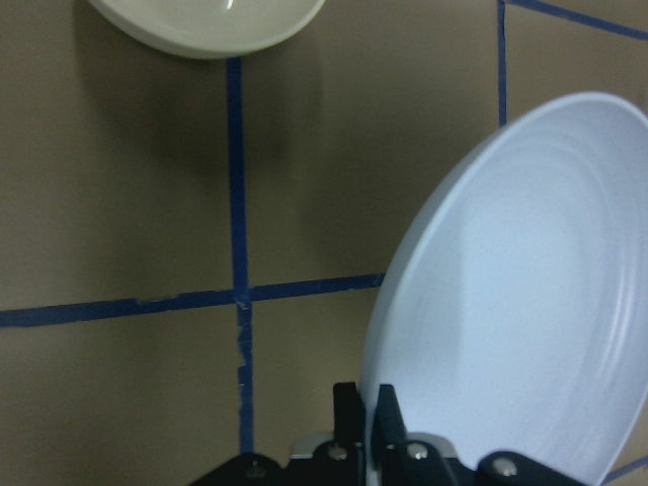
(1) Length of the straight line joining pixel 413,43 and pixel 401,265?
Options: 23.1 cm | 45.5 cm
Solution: 23.1 cm
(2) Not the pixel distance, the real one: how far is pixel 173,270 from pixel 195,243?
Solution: 1.9 cm
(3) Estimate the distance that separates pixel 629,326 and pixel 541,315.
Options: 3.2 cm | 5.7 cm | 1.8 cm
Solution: 5.7 cm
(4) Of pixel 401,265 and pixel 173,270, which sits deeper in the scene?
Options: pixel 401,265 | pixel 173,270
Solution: pixel 173,270
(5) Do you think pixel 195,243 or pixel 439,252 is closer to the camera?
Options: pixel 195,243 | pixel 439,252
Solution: pixel 439,252
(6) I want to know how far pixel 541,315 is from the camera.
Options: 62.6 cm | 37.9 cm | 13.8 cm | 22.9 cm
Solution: 22.9 cm
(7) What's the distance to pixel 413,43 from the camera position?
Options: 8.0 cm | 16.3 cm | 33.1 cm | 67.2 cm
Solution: 33.1 cm
